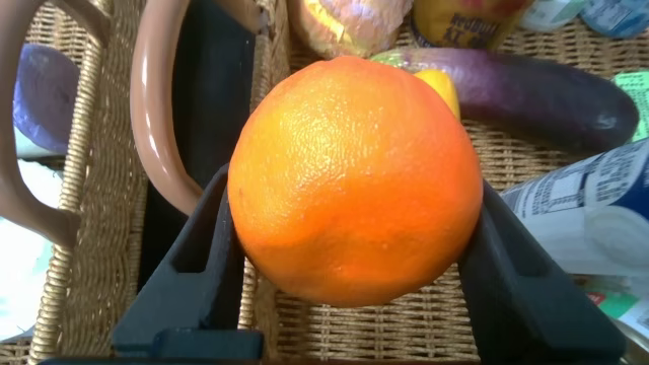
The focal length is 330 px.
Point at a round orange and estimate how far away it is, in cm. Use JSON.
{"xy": [354, 183], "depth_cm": 7.5}
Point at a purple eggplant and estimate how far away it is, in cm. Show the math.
Position in the image: (536, 91)
Edges: (401, 59), (634, 128)
Apparent size = √((634 − 401)² + (128 − 59)²) = 243 px
True size ≈ 13.3 cm
Depth = focal length × true size ÷ apparent size = 330 × 13.3 ÷ 243 = 18.1 cm
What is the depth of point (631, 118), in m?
0.18
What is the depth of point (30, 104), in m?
0.19
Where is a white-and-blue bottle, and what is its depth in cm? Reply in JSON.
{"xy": [587, 203], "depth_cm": 12.2}
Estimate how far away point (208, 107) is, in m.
0.24
